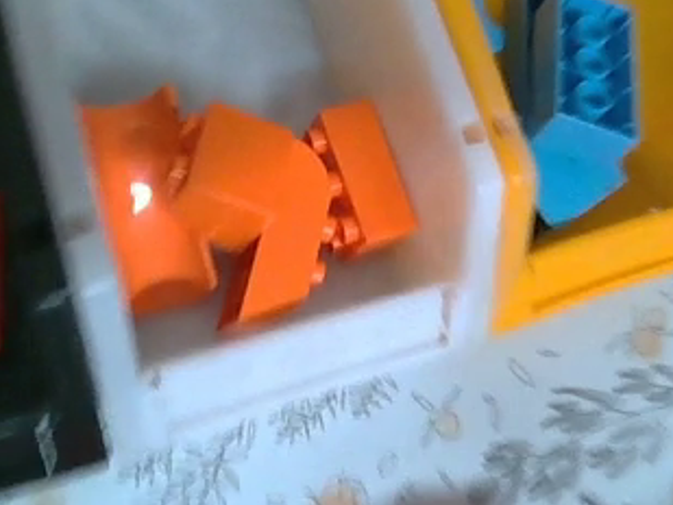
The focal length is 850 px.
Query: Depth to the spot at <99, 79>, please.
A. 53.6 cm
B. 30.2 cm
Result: B.
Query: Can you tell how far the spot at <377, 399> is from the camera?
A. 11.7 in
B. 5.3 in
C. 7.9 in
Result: A.
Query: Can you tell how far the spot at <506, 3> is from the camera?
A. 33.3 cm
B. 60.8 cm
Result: A.
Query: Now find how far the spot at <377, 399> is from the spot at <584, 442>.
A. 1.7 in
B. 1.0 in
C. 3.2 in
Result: C.
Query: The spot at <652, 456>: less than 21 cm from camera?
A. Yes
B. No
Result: B.
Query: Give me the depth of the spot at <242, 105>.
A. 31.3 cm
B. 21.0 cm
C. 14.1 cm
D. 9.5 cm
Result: A.
